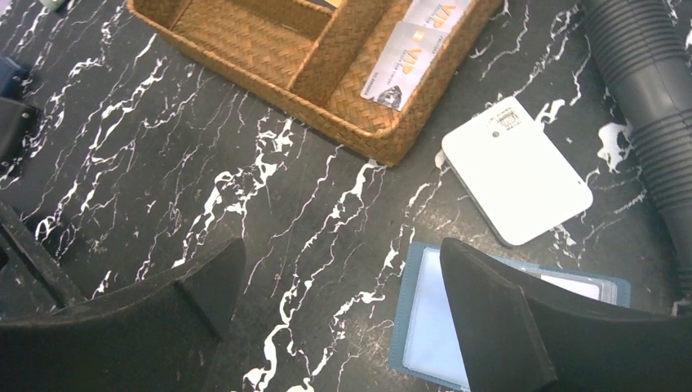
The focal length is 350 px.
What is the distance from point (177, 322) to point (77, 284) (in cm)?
42.7

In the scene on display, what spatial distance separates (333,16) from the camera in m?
0.299

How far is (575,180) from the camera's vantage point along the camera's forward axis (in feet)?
0.836

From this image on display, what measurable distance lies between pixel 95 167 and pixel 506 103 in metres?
0.475

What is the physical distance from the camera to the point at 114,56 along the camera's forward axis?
0.476 meters

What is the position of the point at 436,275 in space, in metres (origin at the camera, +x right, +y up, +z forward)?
(0.071, -0.060, 0.280)

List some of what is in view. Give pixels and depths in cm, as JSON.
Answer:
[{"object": "black ribbed cylinder", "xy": [645, 98], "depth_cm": 23.9}, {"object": "white box", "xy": [514, 167], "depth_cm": 27.0}, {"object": "blue holder", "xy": [424, 318], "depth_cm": 27.5}]

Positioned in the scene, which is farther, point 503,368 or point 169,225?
point 169,225

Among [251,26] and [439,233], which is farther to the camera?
[251,26]

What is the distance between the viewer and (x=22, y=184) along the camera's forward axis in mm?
478

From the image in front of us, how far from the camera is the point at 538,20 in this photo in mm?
311

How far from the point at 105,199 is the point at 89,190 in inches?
1.33

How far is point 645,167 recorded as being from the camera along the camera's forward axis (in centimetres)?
24.3

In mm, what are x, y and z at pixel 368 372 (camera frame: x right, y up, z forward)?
(18, -143, 291)

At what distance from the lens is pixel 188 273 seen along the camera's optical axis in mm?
100

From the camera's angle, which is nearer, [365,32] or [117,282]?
[365,32]

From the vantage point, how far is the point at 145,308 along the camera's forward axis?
77 millimetres

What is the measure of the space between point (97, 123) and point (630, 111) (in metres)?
0.569
